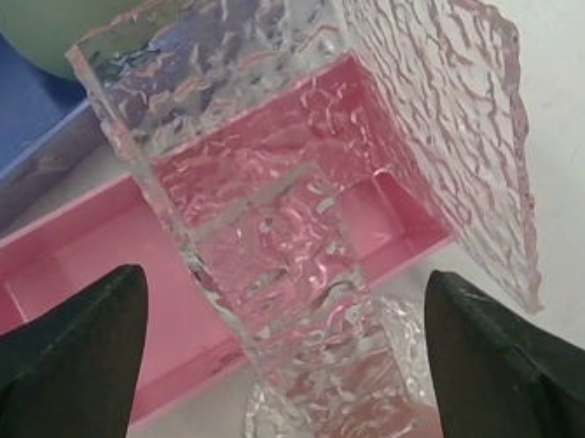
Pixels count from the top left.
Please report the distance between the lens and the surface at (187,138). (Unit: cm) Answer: 22.0 centimeters
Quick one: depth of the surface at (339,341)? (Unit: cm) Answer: 14.6 centimeters
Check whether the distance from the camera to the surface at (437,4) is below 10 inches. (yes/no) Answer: yes
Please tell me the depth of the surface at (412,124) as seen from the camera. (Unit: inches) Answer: 7.8 inches
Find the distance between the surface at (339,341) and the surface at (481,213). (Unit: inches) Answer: 2.6 inches
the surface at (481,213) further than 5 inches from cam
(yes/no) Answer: yes
